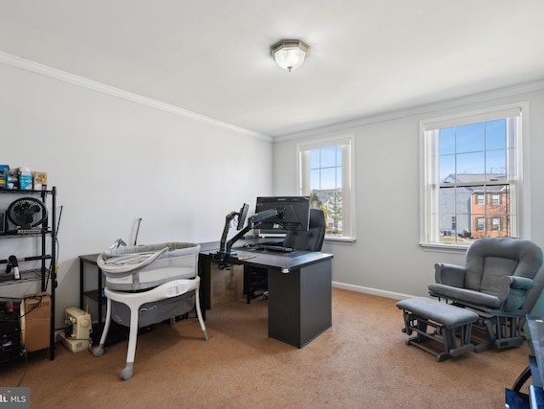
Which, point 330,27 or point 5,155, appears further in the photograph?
point 5,155

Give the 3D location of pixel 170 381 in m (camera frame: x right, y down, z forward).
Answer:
(-0.74, 1.28, 2.03)

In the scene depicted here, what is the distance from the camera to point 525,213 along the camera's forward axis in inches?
117

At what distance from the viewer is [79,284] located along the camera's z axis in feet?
9.18

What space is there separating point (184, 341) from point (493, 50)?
12.2 feet

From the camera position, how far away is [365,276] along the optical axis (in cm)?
409

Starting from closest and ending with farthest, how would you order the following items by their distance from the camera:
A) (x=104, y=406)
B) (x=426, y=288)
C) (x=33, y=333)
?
(x=104, y=406) → (x=33, y=333) → (x=426, y=288)

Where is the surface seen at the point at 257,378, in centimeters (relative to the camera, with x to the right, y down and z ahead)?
(-11, 128, 207)

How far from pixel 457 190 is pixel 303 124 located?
7.60 feet

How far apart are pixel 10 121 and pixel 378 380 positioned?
3.68 meters

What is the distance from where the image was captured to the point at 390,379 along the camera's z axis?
2065mm

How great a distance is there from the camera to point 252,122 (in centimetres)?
432

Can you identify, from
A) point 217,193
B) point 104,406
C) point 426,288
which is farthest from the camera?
point 217,193

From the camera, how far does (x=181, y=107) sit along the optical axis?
3.66 meters

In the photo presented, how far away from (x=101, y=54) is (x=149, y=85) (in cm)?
63

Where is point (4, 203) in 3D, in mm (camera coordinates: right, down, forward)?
(-2285, -9, 2375)

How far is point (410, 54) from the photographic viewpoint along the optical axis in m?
2.40

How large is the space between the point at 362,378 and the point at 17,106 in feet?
12.0

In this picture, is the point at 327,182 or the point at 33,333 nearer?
the point at 33,333

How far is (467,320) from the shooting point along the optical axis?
2284mm

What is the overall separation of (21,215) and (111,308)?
41.1 inches

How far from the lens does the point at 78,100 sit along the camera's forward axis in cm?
281
